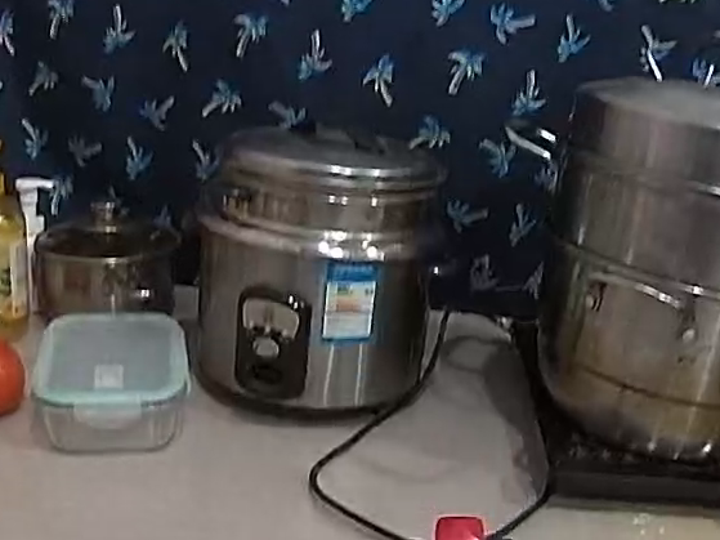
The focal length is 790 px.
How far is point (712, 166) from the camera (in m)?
0.60
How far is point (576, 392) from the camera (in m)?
0.74
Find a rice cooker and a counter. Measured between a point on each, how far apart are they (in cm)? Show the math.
Rice cooker: pixel (318, 320), depth ≈ 72.0 cm
Counter: pixel (251, 500), depth ≈ 64.8 cm
Difference across the image ≈ 16.2 cm
Depth difference = 72.0 - 64.8 = 7.2 cm
Distance = √(difference across the image² + depth difference²) = √(16.2² + 7.2²) = 17.7 cm
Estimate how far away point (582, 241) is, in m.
0.69
